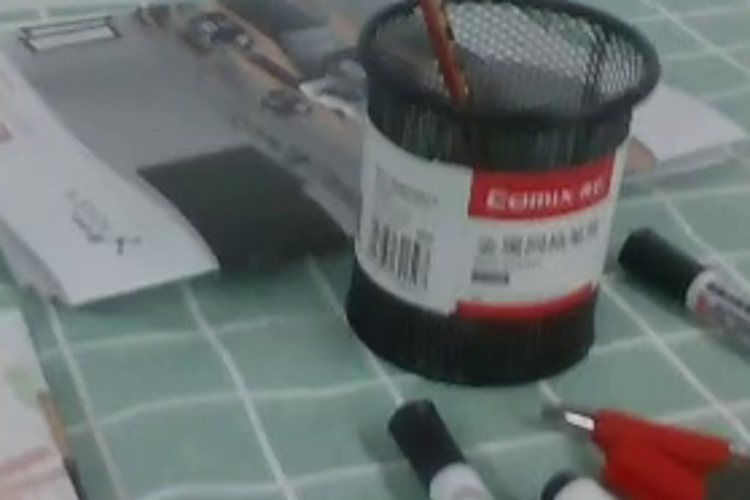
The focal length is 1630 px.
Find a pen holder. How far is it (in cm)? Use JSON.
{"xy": [487, 200], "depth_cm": 50.1}
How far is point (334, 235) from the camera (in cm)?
59.8
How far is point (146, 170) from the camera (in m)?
0.644
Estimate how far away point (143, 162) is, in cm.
65.0
